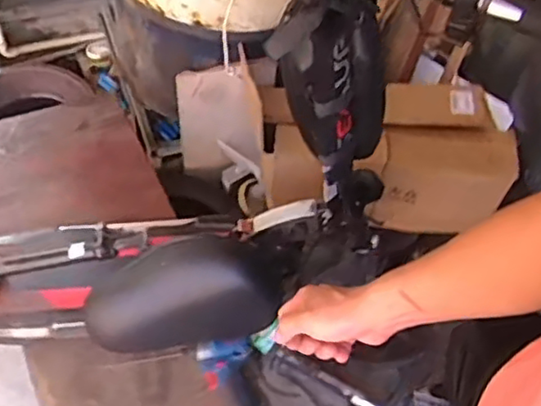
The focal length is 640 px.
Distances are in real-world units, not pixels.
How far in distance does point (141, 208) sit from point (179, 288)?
0.504 m

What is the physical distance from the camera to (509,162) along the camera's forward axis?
137.3cm

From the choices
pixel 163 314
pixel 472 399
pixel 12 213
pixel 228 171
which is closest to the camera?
pixel 472 399

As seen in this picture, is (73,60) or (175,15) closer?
(175,15)

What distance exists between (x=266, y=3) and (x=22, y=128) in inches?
22.78

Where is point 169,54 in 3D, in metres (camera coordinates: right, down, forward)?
(-0.234, -0.346, 1.496)

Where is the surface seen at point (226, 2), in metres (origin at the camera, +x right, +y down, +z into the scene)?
(-0.091, -0.413, 1.317)

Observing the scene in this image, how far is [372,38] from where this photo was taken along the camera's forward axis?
32.35 inches

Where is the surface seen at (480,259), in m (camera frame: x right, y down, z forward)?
(0.187, 0.050, 0.560)

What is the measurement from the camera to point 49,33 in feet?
6.195

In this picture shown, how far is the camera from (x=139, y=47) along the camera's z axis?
5.047ft

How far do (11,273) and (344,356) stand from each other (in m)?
0.635

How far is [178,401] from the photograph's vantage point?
3.639 ft

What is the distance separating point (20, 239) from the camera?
1.174 meters

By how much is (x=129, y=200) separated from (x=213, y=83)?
1.046 ft

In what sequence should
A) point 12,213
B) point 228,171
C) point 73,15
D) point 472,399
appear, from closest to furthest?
point 472,399
point 12,213
point 228,171
point 73,15

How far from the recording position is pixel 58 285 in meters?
1.115

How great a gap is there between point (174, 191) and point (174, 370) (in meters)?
0.609

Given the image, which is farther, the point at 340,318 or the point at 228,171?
the point at 228,171

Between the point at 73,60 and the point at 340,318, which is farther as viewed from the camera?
the point at 73,60

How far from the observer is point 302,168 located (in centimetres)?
138.0

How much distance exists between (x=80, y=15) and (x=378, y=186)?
118.1 cm

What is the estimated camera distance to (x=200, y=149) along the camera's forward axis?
163.3 centimetres
